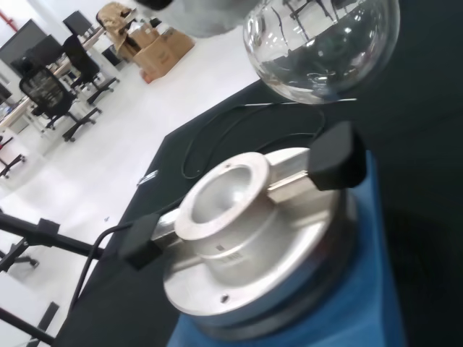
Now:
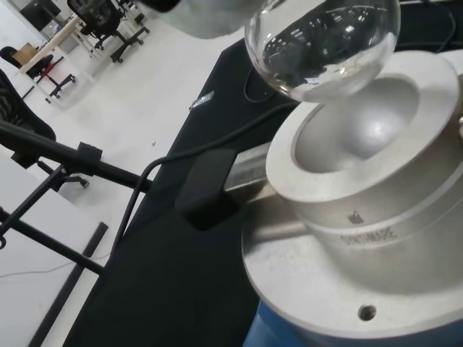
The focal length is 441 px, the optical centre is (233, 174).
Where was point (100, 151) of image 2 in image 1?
[58, 225]
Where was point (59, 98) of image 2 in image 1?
[8, 178]
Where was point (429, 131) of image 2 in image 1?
[251, 197]
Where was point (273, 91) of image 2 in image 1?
[203, 169]
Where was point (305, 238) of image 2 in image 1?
[200, 265]
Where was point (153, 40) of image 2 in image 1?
[106, 119]
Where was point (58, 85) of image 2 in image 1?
[7, 165]
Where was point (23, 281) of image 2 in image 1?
out of view
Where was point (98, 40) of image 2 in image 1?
[49, 120]
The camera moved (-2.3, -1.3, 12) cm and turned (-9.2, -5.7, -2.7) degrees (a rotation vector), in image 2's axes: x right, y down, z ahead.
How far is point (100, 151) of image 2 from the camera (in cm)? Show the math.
Match in image 1: (58, 225)
Lens distortion: small
Corrected for the turn = (58, 225) rotated by (9.2, 5.7, 2.7) degrees = (107, 146)
Disparity in x = 107 - 100 = 7 px, too small to triangulate
Depth ≈ 57.4 cm
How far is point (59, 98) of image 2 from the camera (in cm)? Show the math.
Match in image 1: (8, 178)
Lens distortion: small
Corrected for the turn = (8, 178) rotated by (9.2, 5.7, 2.7) degrees = (60, 99)
Disparity in x = 60 - 59 = 1 px, too small to triangulate
Depth ≈ 585.5 cm
